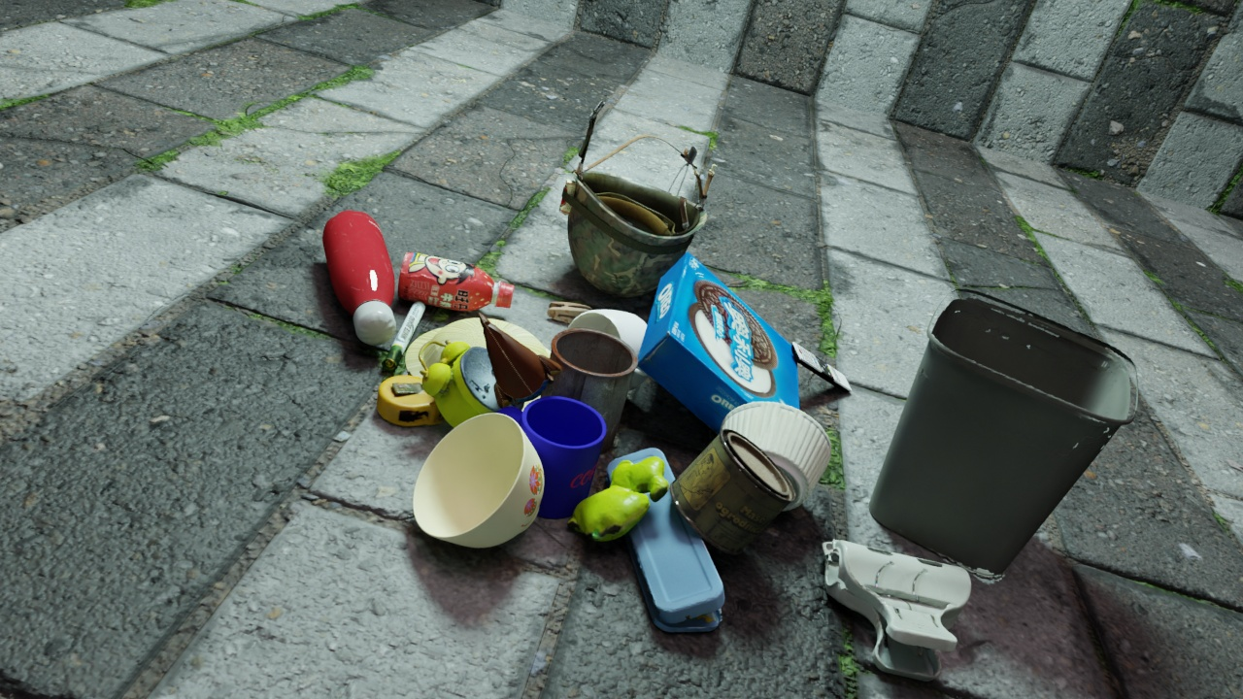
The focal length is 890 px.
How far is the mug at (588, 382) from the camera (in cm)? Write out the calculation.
Edge pixels: (634, 353), (603, 450)
Actual size parallel to the image plane: about 10.8 cm
Size in pixels = sqrt((634 - 603)^2 + (450 - 353)^2) = 102 px
Distance = focal length * actual size / size in pixels = 890 * 10.8 / 102 = 94.2 cm
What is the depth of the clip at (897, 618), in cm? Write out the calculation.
Edge pixels: (824, 567), (969, 599)
Actual size parallel to the image plane: about 13.3 cm
Size in pixels = sqrt((969 - 824)^2 + (599 - 567)^2) = 148 px
Distance = focal length * actual size / size in pixels = 890 * 13.3 / 148 = 80.0 cm
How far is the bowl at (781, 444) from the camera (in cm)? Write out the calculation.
Edge pixels: (730, 410), (804, 503)
Actual size parallel to the image plane: about 11.9 cm
Size in pixels = sqrt((804 - 730)^2 + (503 - 410)^2) = 119 px
Distance = focal length * actual size / size in pixels = 890 * 11.9 / 119 = 89.0 cm
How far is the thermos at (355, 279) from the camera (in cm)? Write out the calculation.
Edge pixels: (346, 210), (380, 346)
Actual size parallel to the image plane: about 16.6 cm
Size in pixels = sqrt((380 - 346)^2 + (346 - 210)^2) = 140 px
Distance = focal length * actual size / size in pixels = 890 * 16.6 / 140 = 105.5 cm
